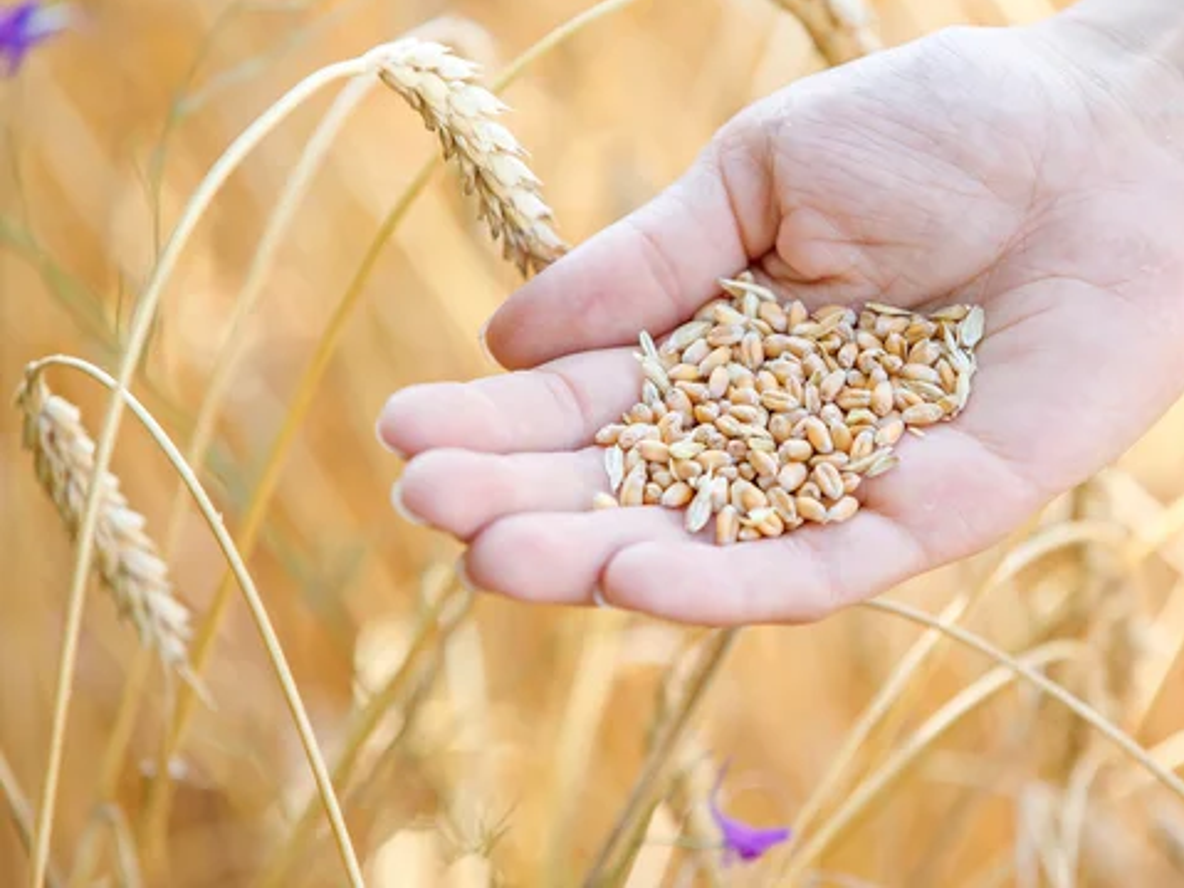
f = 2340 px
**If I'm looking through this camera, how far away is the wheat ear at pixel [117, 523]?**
16.9 inches

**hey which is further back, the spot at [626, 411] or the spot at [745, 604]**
the spot at [626, 411]

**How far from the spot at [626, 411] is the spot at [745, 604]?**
3.4 inches

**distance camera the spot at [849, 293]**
22.1 inches

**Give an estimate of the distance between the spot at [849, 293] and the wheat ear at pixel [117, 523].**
7.8 inches

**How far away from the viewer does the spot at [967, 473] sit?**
19.5 inches

